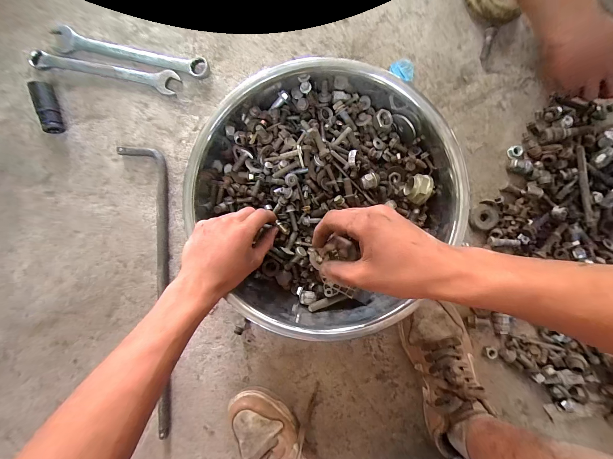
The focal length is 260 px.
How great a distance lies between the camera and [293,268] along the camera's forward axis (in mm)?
406

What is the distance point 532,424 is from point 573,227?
33.6 cm

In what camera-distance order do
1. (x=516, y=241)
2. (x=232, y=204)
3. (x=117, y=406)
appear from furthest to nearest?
1. (x=516, y=241)
2. (x=232, y=204)
3. (x=117, y=406)

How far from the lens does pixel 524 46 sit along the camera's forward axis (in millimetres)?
456

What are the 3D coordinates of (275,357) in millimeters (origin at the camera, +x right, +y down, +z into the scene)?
(-54, 223, 456)

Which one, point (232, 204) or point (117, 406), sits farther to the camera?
point (232, 204)

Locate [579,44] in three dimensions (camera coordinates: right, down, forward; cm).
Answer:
(34.9, -23.7, 33.5)

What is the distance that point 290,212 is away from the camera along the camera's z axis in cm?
37.3

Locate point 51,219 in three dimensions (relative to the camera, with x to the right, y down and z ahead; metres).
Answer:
(-0.423, -0.017, 0.436)

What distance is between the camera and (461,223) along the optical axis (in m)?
0.327

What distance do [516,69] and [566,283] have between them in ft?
1.493

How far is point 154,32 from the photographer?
1.495ft

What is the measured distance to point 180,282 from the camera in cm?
28.7

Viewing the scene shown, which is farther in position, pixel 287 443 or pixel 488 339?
pixel 488 339

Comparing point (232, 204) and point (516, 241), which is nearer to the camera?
point (232, 204)

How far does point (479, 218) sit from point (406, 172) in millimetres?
167

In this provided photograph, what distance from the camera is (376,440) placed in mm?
447

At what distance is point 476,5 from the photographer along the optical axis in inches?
17.35

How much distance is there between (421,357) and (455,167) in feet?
0.916

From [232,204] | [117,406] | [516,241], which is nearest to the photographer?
[117,406]

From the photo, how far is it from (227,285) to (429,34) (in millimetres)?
532

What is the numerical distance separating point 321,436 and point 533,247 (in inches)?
19.06

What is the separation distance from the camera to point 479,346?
17.81 inches
